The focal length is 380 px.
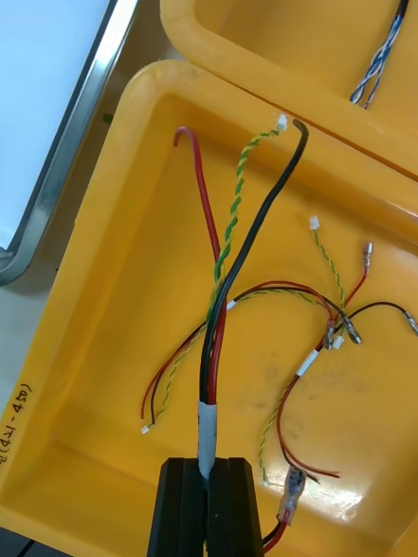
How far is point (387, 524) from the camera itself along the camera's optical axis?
307mm

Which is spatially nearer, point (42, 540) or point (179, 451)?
point (42, 540)

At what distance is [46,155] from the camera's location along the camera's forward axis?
0.820 ft

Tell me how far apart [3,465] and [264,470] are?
0.192 m

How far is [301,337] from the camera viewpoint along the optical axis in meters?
0.271

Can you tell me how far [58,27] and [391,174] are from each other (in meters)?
0.215

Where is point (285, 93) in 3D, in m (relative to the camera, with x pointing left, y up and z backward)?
(-0.036, 0.086, -0.176)

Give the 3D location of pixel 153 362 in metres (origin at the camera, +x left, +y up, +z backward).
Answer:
(0.042, -0.064, -0.283)

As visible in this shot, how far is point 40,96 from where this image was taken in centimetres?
24.2

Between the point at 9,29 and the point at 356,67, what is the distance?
0.216m

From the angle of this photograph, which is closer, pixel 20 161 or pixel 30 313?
pixel 20 161

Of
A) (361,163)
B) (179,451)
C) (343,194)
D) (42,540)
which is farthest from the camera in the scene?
(179,451)

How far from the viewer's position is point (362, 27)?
224 millimetres

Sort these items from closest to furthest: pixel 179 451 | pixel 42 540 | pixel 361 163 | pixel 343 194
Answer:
pixel 361 163 → pixel 343 194 → pixel 42 540 → pixel 179 451

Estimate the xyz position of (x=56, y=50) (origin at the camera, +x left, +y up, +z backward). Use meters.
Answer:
(0.096, 0.143, -0.235)

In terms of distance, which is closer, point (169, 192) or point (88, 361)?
point (169, 192)

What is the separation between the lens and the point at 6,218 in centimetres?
26.2

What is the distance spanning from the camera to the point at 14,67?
239 millimetres

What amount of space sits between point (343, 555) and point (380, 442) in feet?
0.385

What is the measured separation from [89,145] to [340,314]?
8.01 inches

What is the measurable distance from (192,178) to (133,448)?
21.8 centimetres

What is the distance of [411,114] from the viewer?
233 mm

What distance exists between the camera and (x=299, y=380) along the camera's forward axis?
279 millimetres
